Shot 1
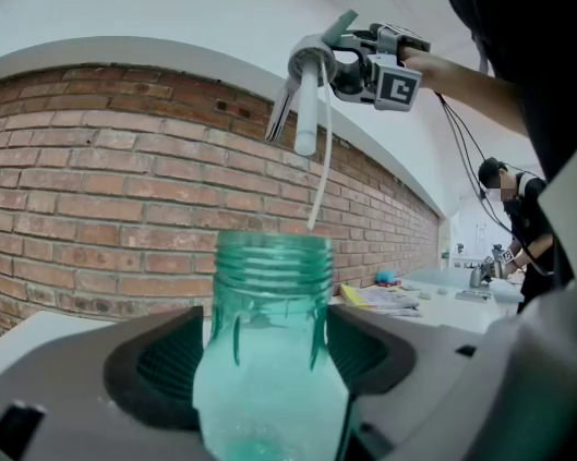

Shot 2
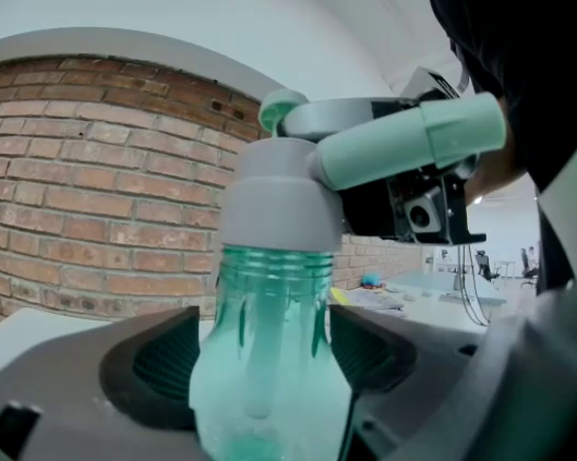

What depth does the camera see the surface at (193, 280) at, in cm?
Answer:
36.6 cm
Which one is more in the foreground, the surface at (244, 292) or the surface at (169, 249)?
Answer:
the surface at (244, 292)
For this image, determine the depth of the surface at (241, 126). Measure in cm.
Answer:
45.9 cm
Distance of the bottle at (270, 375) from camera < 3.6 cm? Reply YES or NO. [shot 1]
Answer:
NO
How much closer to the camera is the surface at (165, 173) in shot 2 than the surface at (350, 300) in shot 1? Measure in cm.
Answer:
21.9 cm
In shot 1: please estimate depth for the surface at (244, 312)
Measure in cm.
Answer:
6.6 cm
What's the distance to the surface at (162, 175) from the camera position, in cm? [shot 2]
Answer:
32.2 cm
